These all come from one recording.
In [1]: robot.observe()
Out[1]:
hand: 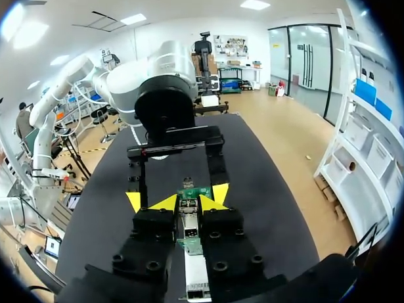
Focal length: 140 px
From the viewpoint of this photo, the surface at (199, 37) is 2.71 m away.
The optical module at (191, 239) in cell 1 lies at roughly 0.13 m from the camera.
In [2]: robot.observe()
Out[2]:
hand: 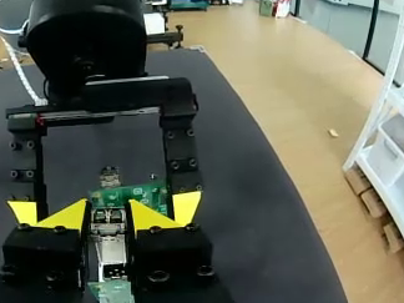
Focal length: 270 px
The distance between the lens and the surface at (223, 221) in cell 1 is 0.08 m.
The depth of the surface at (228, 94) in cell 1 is 3.42 m.
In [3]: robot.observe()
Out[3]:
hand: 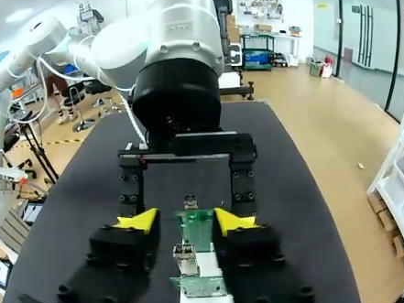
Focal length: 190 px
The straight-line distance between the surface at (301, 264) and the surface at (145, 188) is 0.35 m.
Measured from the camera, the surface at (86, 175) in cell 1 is 1.29 m away.
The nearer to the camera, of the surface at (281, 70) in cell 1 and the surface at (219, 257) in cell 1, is the surface at (219, 257) in cell 1.
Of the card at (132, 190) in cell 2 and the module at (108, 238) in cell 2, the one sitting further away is the card.
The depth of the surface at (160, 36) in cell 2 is 1.83 m.
